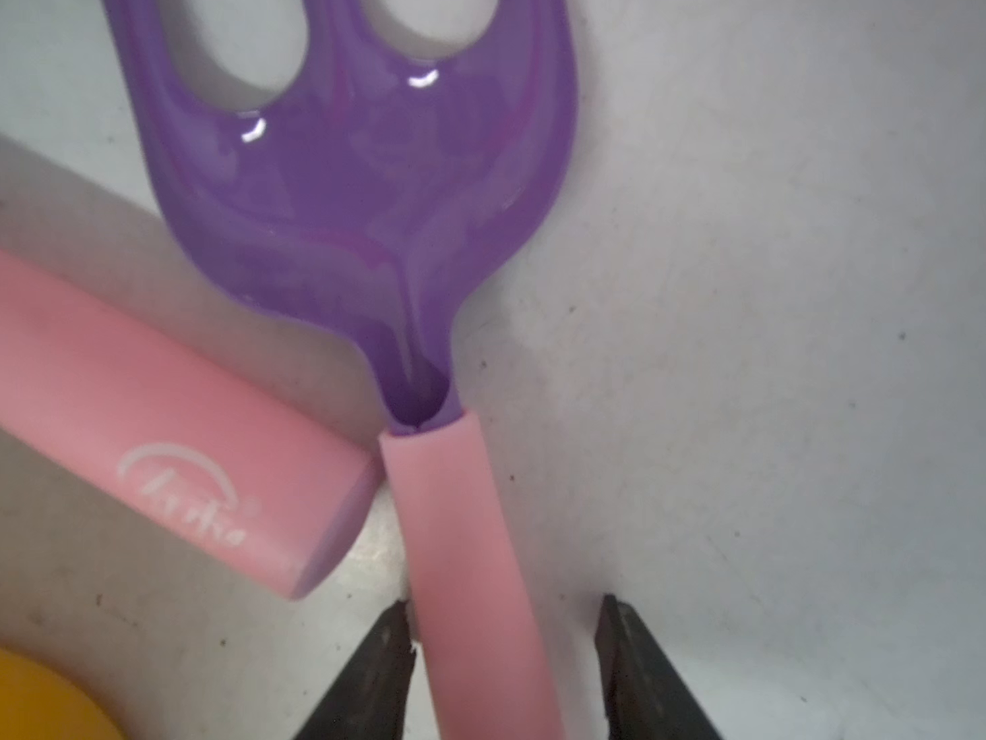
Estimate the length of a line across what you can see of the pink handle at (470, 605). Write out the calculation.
True size ≈ 2.0 cm
Edges: (414, 618), (527, 592)
Size in the image = √((527 − 414)² + (618 − 592)²) = 116 px
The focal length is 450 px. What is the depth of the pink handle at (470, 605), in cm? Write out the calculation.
Depth = focal length × true size / size in the image = 450 × 2.0 / 116 = 7.8 cm
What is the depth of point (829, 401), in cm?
8.5
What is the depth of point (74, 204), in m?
0.078
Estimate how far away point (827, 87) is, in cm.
7.5
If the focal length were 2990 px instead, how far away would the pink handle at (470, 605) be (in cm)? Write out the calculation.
Depth = focal length × true size / size in the image = 2990 × 2.0 / 116 = 51.6 cm
